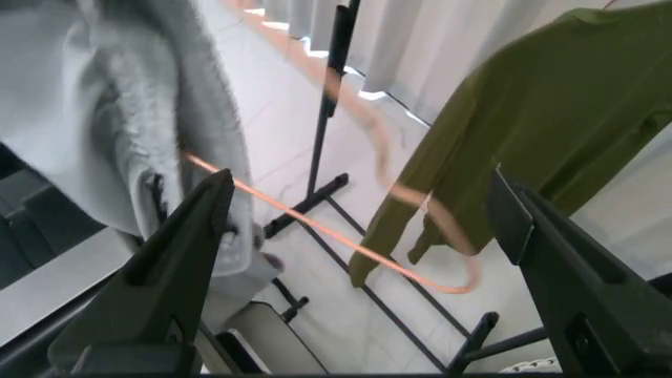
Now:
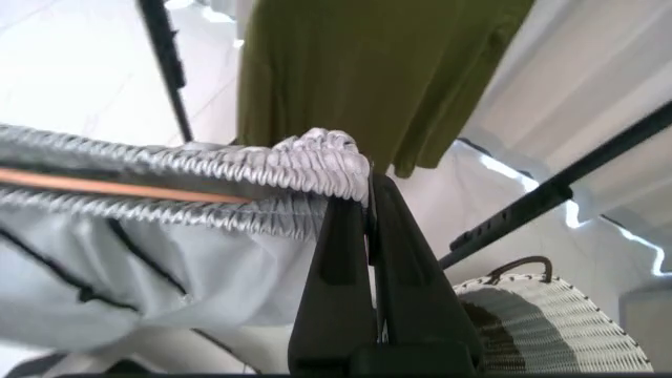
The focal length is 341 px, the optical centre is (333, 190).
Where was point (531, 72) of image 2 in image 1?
[660, 170]
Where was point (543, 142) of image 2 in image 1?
[661, 245]
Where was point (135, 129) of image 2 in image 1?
[264, 147]
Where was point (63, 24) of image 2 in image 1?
[229, 56]
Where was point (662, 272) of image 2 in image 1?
out of view
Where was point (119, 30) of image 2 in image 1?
[268, 67]
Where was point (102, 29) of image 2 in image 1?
[256, 64]
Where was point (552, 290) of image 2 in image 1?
out of view
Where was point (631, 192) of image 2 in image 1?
out of view
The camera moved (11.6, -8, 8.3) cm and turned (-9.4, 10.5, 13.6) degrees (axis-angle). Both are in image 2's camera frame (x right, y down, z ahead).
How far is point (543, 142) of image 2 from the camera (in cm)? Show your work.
Same point in image 1: (661, 245)
Lens distortion: too large to triangulate
Depth ≈ 127.1 cm
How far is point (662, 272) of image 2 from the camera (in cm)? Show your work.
Same point in image 1: out of view, so can't triangulate
Depth ≈ 137.7 cm
